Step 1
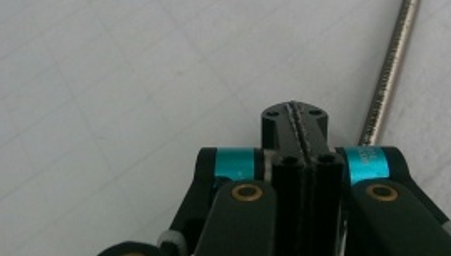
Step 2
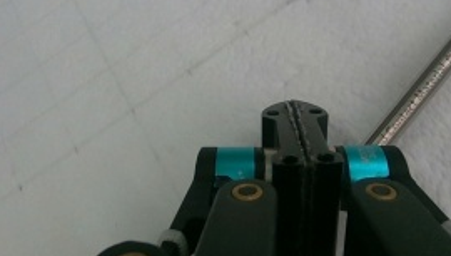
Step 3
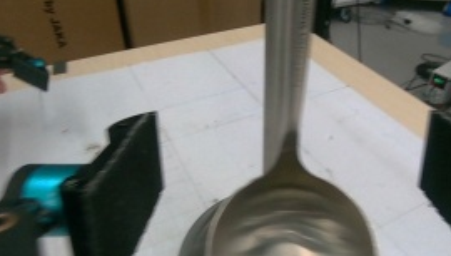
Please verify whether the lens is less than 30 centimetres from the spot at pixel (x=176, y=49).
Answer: No.
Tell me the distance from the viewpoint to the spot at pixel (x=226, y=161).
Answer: About 38.5 centimetres.
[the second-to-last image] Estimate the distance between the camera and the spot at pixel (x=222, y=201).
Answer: About 6.6 centimetres.
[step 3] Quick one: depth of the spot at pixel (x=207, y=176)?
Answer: About 36.8 centimetres.
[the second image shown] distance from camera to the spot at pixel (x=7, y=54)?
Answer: About 15.2 centimetres.
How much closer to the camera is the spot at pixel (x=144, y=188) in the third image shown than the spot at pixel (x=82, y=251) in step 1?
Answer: 2.4 centimetres.
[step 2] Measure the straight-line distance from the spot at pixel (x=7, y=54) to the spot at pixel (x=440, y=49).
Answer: About 16.0 centimetres.
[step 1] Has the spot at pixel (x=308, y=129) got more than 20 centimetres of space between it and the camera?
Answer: No.
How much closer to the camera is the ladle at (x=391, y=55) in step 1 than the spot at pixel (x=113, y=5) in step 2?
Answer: 2.8 centimetres.
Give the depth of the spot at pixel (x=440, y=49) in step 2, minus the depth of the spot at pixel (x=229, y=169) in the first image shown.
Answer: 2.4 centimetres.
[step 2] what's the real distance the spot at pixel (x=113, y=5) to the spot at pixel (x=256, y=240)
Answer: About 12.0 centimetres.
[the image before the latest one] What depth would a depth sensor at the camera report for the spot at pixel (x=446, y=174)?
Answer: About 9.7 centimetres.
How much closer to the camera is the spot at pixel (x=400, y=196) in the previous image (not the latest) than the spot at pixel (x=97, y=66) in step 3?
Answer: 53.0 centimetres.
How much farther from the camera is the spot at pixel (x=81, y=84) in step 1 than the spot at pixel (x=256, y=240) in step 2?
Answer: 8.5 centimetres.
